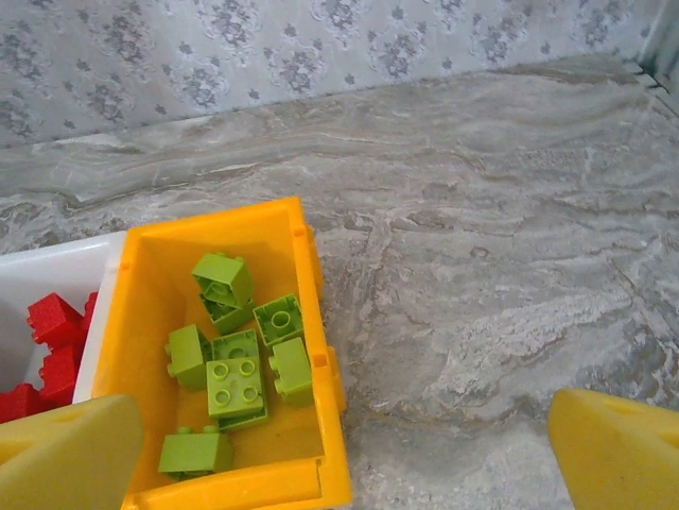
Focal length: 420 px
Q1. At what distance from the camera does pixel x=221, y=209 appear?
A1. 0.40 m or so.

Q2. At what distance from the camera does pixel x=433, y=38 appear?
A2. 0.46 m or so.

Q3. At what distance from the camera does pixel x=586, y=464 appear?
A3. 0.08 m or so.

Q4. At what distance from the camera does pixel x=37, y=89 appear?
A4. 0.47 m or so.

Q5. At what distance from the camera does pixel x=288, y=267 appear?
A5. 0.31 m or so.

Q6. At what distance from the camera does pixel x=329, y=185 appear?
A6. 0.40 m or so.

